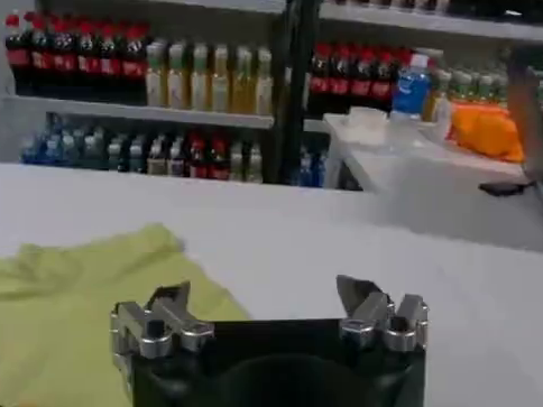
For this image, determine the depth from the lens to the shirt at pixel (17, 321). approx. 288 millimeters
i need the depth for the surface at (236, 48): approx. 1263 millimeters
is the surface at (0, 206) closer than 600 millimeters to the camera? yes
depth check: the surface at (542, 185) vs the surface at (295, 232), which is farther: the surface at (542, 185)
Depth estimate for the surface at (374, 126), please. approx. 994 millimeters
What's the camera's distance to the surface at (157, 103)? approx. 1224 millimeters
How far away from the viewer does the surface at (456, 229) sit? approx. 535 millimeters
